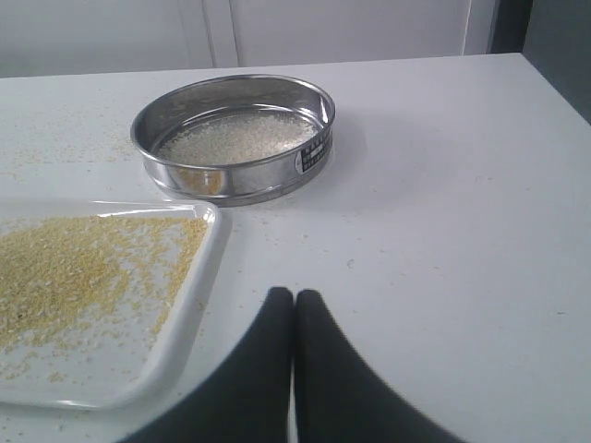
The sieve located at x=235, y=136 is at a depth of 53 centimetres.
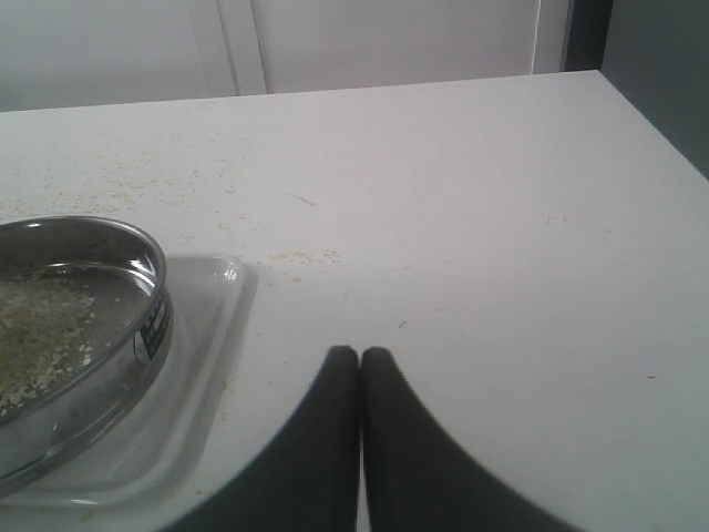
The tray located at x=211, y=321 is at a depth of 37 centimetres.
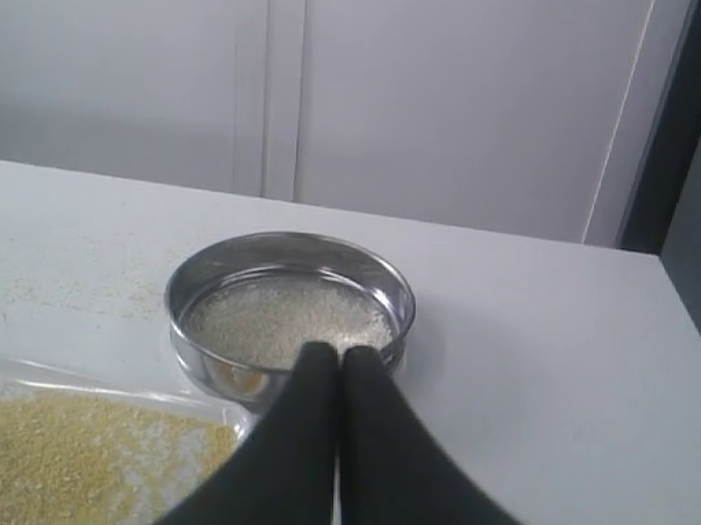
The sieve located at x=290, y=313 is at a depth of 62 centimetres.
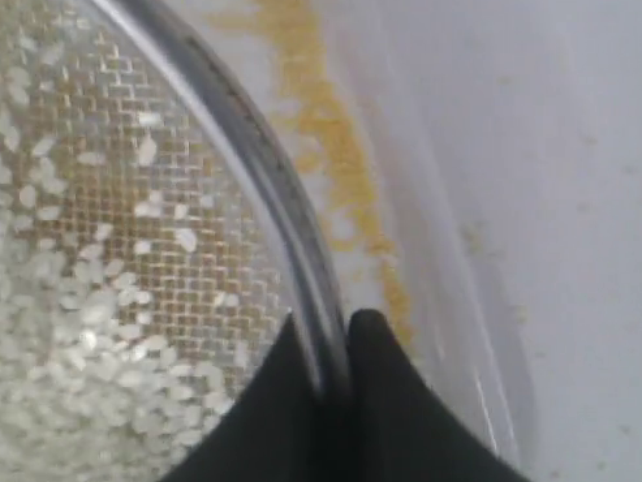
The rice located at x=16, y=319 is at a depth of 16 centimetres.
